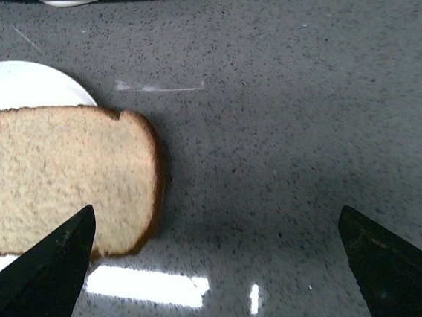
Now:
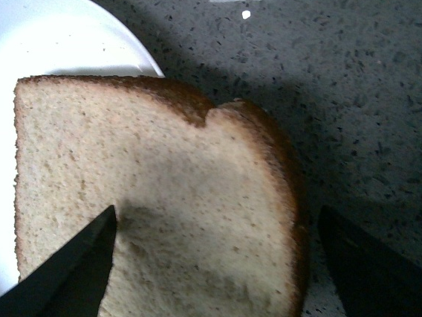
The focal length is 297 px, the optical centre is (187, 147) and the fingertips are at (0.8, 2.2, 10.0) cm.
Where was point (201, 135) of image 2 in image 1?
[117, 124]
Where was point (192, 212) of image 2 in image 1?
[111, 159]
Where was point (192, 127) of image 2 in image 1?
[113, 120]
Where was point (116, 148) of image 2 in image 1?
[70, 138]
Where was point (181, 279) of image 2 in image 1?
[105, 194]
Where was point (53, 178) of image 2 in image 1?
[20, 165]
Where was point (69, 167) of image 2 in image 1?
[35, 156]
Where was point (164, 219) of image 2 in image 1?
[97, 167]
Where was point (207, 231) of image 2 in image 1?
[119, 167]
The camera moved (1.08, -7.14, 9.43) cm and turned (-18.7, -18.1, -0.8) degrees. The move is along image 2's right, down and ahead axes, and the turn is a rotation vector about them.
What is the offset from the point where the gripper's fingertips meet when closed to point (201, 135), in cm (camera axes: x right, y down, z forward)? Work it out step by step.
Match in image 1: (117, 124)
Lens distortion: small
Without the rotation = (117, 124) rotated by (18.7, 18.1, 0.8) degrees = (212, 21)
Disparity in y = 21 - 135 = -114 px
Pixels from centre = 21 - 147 = -126 px
Depth = (focal length × move down - pixels from centre × move ahead) / disparity = (297 × (-7.14) - (-126) × 9.43) / (-114) = (-2120.58 - (-1188.18)) / (-114) = -932.4 / (-114) = 8.2 cm
Right of the camera = (x - centre x) × depth / focal length = (201 - 187) × 8.2 / 297 = 0.4 cm
Down from the camera = (y - centre y) × depth / focal length = (135 - 147) × 8.2 / 297 = -0.3 cm
Offset = (right, down, depth) - fingertips = (0.4, -0.3, 8.2) - (0.8, 2.2, 10.0) = (-0.4, -2.5, -1.8) cm
Would closing now pinch that exact spot? no
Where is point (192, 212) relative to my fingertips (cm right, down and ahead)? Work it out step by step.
Match in image 1: (111, 159)
Lens distortion: small
Without the rotation = (111, 159) rotated by (18.7, 18.1, 0.8) degrees = (207, 60)
Disparity in y = 60 - 212 = -152 px
Pixels from centre = 60 - 147 = -87 px
Depth = (focal length × move down - pixels from centre × move ahead) / disparity = (297 × (-7.14) - (-87) × 9.43) / (-152) = (-2120.58 - (-820.41)) / (-152) = -1300.17 / (-152) = 8.6 cm
Right of the camera = (x - centre x) × depth / focal length = (192 - 187) × 8.6 / 297 = 0.1 cm
Down from the camera = (y - centre y) × depth / focal length = (212 - 147) × 8.6 / 297 = 1.9 cm
Offset = (right, down, depth) - fingertips = (0.1, 1.9, 8.6) - (0.8, 2.2, 10.0) = (-0.7, -0.3, -1.4) cm
Would closing now pinch that exact spot? maybe
